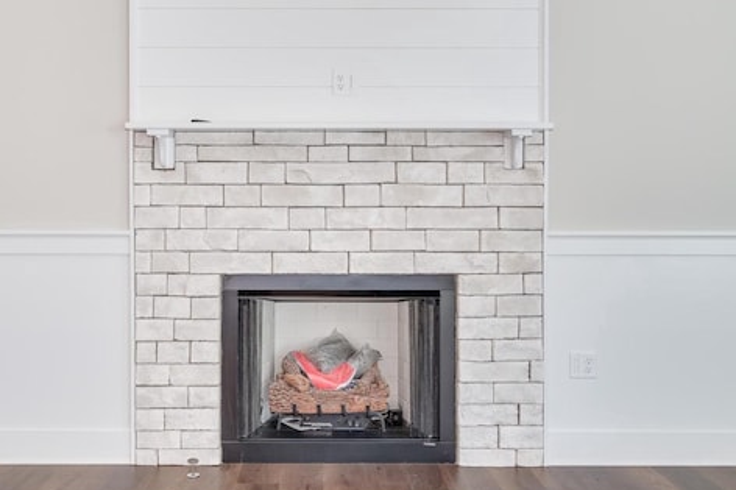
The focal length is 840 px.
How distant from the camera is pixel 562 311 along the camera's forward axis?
11.4ft

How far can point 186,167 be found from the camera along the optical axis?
3.40m

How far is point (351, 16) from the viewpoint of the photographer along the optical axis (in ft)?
11.1

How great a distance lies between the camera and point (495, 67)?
3412 mm

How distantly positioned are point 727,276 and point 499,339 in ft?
3.17

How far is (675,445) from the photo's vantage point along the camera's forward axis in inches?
137

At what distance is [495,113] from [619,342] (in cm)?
106

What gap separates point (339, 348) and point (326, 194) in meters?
0.72

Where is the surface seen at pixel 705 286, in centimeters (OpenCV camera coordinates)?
(138, 17, 349)

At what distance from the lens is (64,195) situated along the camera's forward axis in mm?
3378

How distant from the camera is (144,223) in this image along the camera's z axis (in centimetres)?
339

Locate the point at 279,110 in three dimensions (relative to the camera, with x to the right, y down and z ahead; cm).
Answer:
(-36, -55, 338)

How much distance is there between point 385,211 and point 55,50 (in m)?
1.49

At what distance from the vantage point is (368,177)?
342 cm

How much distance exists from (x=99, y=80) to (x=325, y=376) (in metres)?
1.55

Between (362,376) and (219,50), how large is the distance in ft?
4.94

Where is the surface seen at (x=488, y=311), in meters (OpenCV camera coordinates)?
(0.49, 0.27, 3.45)

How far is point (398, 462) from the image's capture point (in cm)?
344
